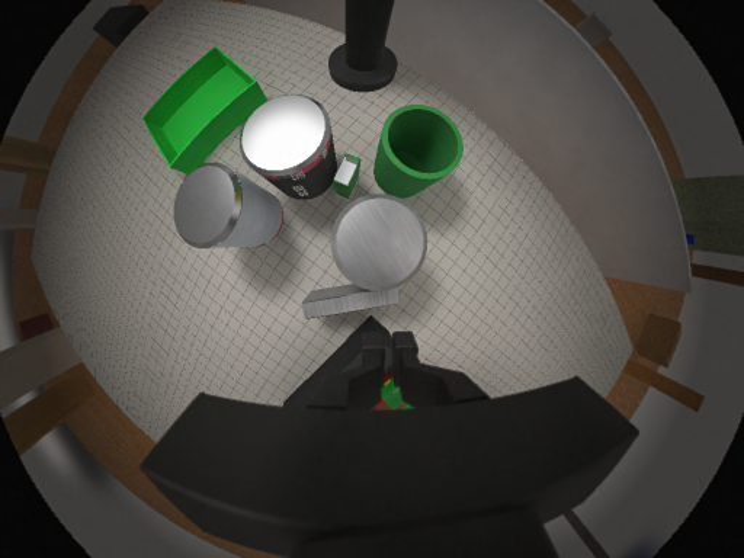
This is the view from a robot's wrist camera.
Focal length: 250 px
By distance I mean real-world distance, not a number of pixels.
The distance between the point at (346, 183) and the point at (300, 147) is 5.5 cm.
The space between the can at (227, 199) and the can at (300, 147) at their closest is 1.0 cm.
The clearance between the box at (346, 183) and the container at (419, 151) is 1.6 cm.
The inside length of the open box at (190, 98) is 13.8 cm.
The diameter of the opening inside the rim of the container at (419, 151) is 6.0 cm.
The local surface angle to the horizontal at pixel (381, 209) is 0°.
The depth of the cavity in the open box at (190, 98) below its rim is 4.6 cm.
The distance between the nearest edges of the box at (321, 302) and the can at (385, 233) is 1.0 cm.
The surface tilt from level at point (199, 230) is 0°.
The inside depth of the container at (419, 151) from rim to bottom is 9.6 cm.
